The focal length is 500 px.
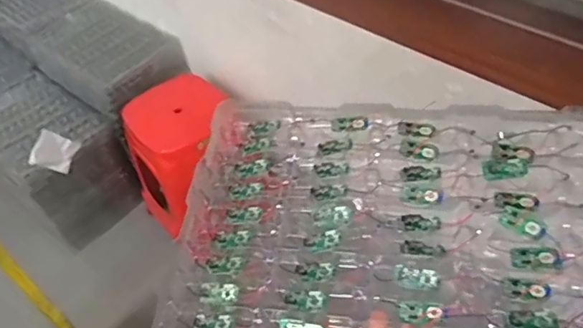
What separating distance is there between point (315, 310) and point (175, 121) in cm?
109.9

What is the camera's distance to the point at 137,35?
1.765 meters

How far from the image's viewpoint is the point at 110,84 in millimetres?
1644

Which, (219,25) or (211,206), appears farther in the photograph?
(219,25)

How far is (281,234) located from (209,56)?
1.284 meters

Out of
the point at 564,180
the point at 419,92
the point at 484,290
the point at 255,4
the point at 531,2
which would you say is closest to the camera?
the point at 484,290

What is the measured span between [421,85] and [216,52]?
76.7cm

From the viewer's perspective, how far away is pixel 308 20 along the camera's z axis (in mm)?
1148

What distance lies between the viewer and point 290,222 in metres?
0.457

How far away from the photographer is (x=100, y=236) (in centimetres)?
171.3

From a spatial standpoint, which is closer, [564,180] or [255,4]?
[564,180]

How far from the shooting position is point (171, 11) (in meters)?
1.588

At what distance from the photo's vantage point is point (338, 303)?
1.348 feet

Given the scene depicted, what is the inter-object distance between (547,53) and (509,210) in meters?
0.554

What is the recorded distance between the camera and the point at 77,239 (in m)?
1.665

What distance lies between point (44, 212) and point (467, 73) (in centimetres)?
133.2

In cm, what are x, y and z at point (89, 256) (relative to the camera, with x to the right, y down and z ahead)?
(-67.8, 31.4, 167.9)

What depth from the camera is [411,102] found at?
1.094m

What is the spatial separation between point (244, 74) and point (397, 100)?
630 mm

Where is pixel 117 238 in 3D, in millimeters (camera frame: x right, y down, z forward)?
(-605, 262, 1738)

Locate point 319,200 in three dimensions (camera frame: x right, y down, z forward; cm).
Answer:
(2.7, 3.5, 47.5)

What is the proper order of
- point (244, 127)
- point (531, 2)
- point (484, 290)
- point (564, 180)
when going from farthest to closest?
point (531, 2), point (244, 127), point (564, 180), point (484, 290)

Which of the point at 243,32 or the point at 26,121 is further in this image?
the point at 26,121
